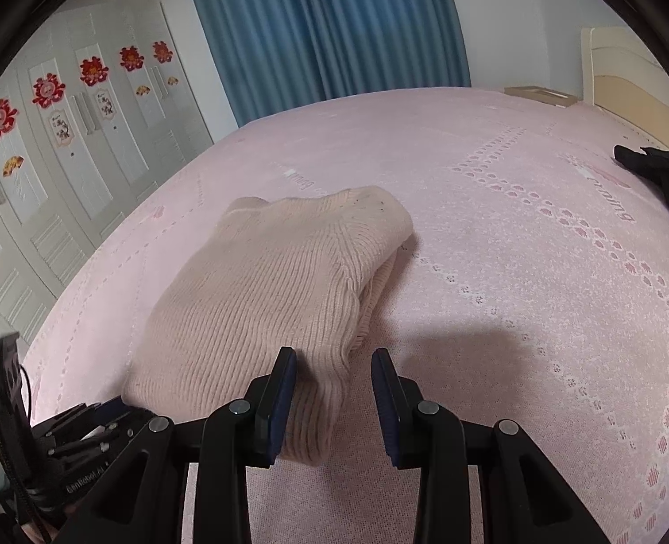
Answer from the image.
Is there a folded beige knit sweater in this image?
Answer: yes
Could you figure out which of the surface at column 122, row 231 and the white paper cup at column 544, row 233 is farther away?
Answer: white paper cup not visible
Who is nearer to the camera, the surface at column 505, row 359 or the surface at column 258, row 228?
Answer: surface at column 505, row 359
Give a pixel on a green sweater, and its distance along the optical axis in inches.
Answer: green sweater not visible
